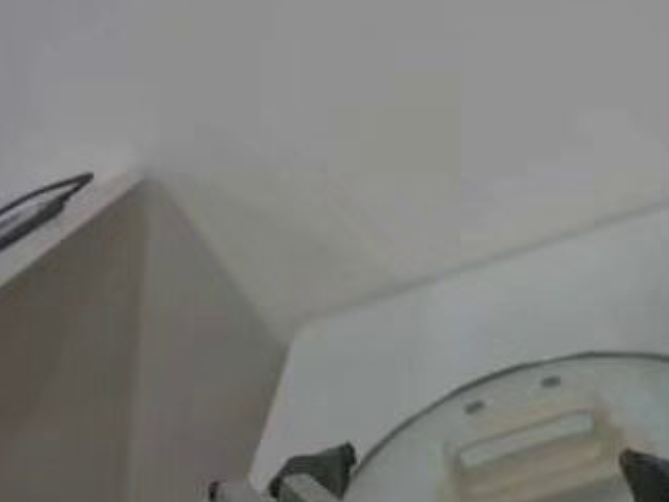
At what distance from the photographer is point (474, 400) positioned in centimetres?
45.5

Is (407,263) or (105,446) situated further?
(105,446)

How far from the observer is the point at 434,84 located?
601 millimetres

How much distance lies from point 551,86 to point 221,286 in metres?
0.364

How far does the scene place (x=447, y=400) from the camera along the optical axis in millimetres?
471

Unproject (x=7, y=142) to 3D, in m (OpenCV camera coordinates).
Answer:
(-0.281, -0.093, 0.669)

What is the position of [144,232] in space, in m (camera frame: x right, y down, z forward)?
(-0.172, -0.016, 0.685)

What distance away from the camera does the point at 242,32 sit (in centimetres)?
60.6

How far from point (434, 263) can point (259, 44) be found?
249 millimetres

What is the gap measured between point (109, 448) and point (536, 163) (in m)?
0.542

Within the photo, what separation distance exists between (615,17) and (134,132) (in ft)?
1.410

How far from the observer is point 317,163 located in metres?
0.641

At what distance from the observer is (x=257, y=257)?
2.241ft

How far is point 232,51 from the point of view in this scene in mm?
613

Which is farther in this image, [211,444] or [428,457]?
[211,444]

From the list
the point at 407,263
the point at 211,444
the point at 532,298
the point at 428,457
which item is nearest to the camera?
the point at 428,457

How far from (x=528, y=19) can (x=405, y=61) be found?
0.110 m

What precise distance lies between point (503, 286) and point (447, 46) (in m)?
0.213

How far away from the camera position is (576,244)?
612mm

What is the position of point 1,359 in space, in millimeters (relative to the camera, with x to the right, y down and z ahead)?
(-327, 110, 750)

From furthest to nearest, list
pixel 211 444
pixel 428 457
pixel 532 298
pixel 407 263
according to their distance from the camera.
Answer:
pixel 211 444 → pixel 407 263 → pixel 532 298 → pixel 428 457

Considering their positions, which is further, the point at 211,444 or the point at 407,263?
the point at 211,444

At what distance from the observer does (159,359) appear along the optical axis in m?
0.734
